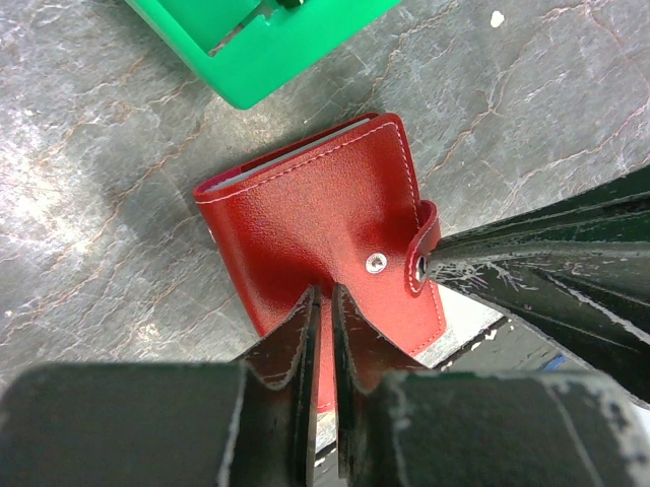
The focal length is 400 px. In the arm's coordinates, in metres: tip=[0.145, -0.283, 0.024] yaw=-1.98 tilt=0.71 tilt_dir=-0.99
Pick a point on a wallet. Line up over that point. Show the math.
Wallet: pixel (326, 210)
Spot straight below the gripper: (307, 281)
Gap right in the image ≈ 0.000 m
Gap up in the image ≈ 0.033 m
Image right, in the arm's axes = (cos(yaw), sin(yaw)) = (cos(-1.98), sin(-1.98)) = (-0.398, -0.917)
Image up, in the arm's axes = (-sin(yaw), cos(yaw)) = (0.917, -0.398)
Move = gap right × image right + gap up × image up = 0.000 × (-0.398, -0.917) + 0.033 × (0.917, -0.398) = (0.030, -0.013) m
New position = tip + move = (0.145, -0.283) + (0.030, -0.013) = (0.175, -0.296) m
Distance to move = √(0.030² + (-0.013)²) = 0.033 m
Lined up already (within 0.02 m)? 0.033 ≥ 0.02, so no
